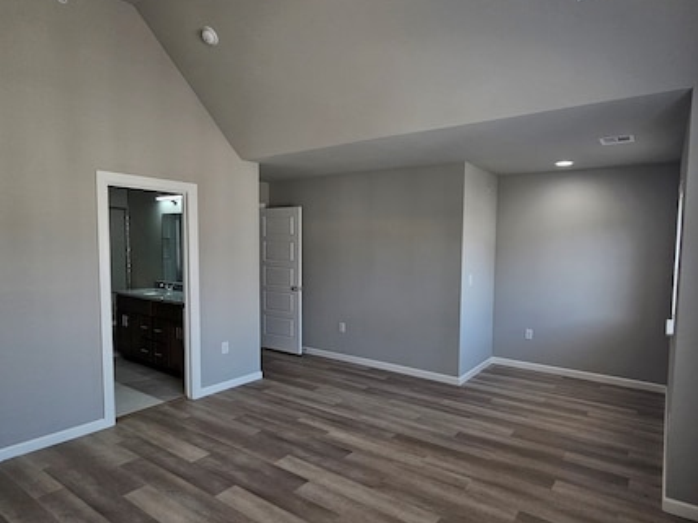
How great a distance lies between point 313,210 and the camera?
5582 mm

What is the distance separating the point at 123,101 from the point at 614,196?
4.85 metres

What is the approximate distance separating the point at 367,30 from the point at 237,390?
3523 mm

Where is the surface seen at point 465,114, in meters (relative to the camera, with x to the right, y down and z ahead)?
(0.85, -1.04, 2.89)

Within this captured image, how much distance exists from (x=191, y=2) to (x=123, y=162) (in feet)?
4.47

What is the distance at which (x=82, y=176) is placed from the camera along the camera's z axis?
11.0ft

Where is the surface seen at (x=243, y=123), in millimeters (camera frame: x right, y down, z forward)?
(-974, -1307, 4020)

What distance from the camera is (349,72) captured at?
305cm

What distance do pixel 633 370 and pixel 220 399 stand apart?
4351 millimetres

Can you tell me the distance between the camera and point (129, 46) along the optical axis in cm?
362

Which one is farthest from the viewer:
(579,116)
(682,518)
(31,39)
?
(31,39)

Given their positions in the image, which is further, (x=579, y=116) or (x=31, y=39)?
(x=31, y=39)

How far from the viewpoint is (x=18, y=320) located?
3077 mm

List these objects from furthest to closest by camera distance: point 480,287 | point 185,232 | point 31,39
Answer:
point 480,287 > point 185,232 > point 31,39

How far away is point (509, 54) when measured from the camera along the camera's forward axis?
95.3 inches

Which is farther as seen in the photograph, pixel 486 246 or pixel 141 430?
pixel 486 246

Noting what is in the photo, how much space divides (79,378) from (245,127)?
2583mm

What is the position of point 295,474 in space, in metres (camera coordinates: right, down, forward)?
(-0.34, 1.42, 2.69)

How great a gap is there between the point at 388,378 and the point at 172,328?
2.49 m

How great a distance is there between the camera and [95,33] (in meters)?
3.42

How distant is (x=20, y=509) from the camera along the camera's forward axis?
244 centimetres

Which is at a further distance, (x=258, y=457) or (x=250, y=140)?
(x=250, y=140)

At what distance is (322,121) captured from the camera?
11.8 ft
